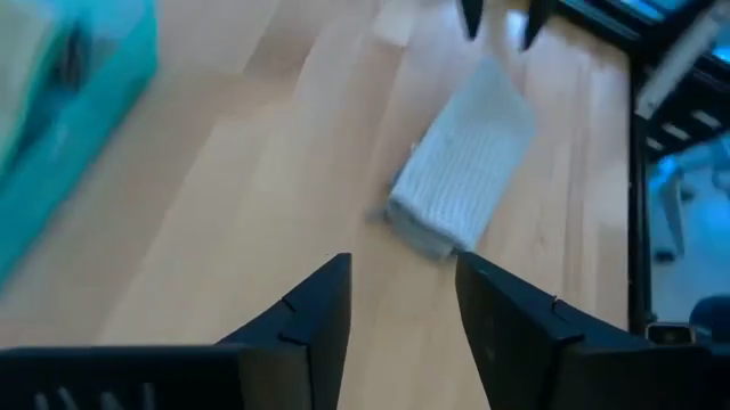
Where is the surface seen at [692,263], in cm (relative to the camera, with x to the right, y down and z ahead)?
(145.7, 24.8, 163.9)

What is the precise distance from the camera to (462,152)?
1.192 feet

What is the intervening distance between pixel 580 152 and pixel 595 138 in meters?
0.04

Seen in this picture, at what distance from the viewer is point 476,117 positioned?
380 mm

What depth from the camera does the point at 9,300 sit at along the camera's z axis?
0.24 m

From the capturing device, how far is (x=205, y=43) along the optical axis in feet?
1.13

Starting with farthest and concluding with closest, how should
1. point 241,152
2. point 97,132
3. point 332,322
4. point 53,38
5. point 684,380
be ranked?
point 241,152, point 97,132, point 53,38, point 332,322, point 684,380

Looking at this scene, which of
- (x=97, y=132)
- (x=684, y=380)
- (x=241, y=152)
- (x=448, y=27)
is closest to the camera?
(x=684, y=380)

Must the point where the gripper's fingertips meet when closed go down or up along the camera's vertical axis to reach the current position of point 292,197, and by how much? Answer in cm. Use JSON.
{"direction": "up", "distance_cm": 2.9}

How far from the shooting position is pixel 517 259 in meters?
0.38

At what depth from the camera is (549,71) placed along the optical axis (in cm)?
49.0

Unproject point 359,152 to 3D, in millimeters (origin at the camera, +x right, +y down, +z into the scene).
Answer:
(-8, -55, 360)

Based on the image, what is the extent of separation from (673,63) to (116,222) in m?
0.67

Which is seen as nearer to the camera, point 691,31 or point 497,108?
point 497,108

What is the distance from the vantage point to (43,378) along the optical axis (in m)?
0.03

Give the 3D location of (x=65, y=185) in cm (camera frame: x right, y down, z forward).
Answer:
(-21.6, -1.7, 26.0)

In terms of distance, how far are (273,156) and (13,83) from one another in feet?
0.57

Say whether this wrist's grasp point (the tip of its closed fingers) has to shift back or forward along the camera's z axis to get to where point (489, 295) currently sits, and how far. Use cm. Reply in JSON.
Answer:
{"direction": "back", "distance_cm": 3.2}

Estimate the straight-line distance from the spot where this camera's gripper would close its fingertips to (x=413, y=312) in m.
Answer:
0.23

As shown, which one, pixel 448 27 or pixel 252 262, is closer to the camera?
pixel 252 262

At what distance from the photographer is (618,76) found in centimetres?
53.5

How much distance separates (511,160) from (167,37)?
35.6 cm

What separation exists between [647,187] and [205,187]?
524 mm

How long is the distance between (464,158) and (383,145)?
0.08 metres

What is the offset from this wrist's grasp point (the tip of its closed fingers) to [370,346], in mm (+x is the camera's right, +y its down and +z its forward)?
(-9, 96, 197)

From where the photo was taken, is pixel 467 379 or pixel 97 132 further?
pixel 467 379

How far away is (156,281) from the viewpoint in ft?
0.89
